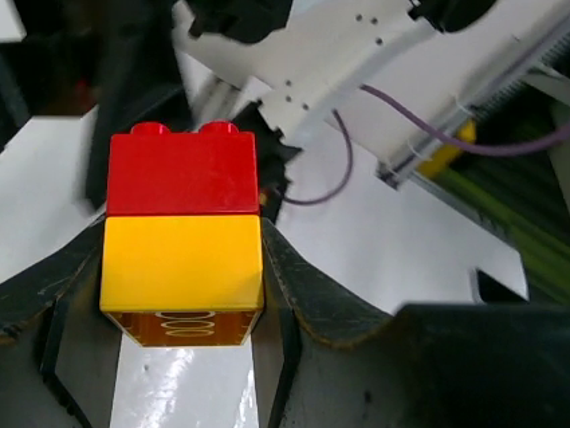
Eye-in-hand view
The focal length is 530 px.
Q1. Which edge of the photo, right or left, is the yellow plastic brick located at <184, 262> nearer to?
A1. Left.

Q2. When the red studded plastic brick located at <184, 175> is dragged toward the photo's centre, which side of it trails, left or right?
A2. Left.

